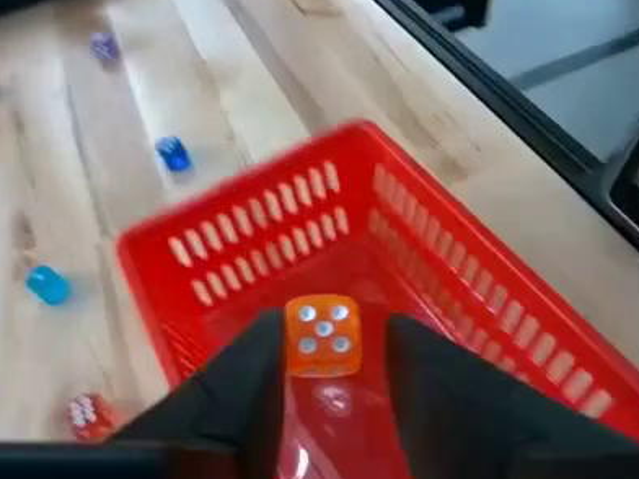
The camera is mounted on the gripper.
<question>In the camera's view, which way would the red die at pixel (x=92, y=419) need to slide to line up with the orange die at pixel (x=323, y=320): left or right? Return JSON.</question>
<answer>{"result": "right"}</answer>
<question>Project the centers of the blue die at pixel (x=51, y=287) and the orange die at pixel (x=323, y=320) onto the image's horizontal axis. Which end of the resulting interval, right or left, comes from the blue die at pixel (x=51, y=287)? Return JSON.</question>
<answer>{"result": "left"}</answer>
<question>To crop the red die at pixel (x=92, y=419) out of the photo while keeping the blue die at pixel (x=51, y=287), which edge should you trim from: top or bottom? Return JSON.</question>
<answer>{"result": "bottom"}</answer>
